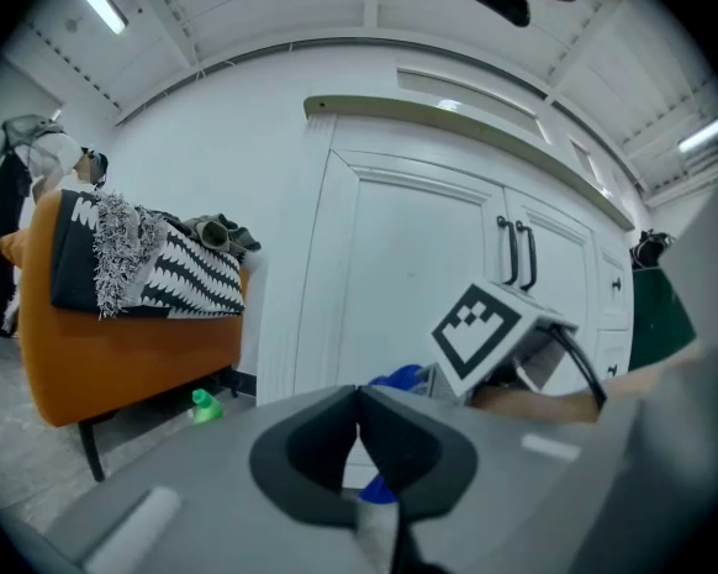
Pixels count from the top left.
The cloth at (400, 379) vs pixel (447, 245), which is nearer the lens?
The cloth at (400, 379)
From where this photo was taken, how far away is pixel (481, 361)? Give it in m.
0.091 metres
Give the 3D distance separating the cloth at (400, 379) and pixel (496, 301). Give it in m.
0.135 metres
What depth would a depth sensor at the camera report for pixel (496, 301)? Give it in m.
0.101 metres
Quick sanity check: pixel (294, 263) more than 0.48 metres out from the camera?
No
How much depth separates pixel (201, 362) from pixel (267, 151)? Give it in m.
0.338 metres
Depth reading at pixel (255, 136)? Give it in m.
0.814 metres
How far are pixel (447, 245) and pixel (267, 151) from each other? Give it in m.
1.055 metres
